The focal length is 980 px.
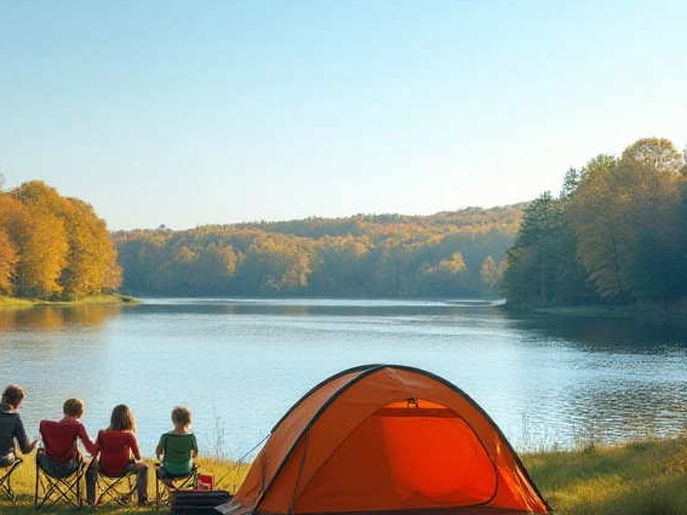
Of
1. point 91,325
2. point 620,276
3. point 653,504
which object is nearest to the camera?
point 653,504

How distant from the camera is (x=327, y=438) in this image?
8.58 meters

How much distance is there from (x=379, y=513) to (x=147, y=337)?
35.5m

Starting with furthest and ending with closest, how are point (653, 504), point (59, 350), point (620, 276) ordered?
1. point (620, 276)
2. point (59, 350)
3. point (653, 504)

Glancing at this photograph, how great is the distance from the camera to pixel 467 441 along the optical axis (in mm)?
9000

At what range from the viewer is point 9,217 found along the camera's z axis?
247ft

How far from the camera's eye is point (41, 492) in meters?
9.73

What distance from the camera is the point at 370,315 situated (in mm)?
74791

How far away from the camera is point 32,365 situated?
28107 mm

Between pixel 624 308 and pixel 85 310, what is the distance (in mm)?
37993

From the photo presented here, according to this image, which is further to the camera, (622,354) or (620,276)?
(620,276)

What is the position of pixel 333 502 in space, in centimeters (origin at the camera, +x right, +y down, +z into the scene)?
(-9, 209, 840)

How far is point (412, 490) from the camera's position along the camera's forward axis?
8.63m

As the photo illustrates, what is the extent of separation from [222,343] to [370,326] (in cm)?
1838

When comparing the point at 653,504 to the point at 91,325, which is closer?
the point at 653,504

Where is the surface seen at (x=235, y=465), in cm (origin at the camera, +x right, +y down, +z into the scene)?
(-144, 276, 1295)

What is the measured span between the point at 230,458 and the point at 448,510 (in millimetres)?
7080

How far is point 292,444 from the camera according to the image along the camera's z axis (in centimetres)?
866

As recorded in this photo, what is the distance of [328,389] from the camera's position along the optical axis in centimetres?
904

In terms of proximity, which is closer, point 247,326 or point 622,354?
point 622,354

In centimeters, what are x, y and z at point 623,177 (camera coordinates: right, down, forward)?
(1806, -520, 6555)

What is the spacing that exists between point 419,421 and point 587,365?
24056 mm

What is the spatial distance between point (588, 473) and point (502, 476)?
10.9ft
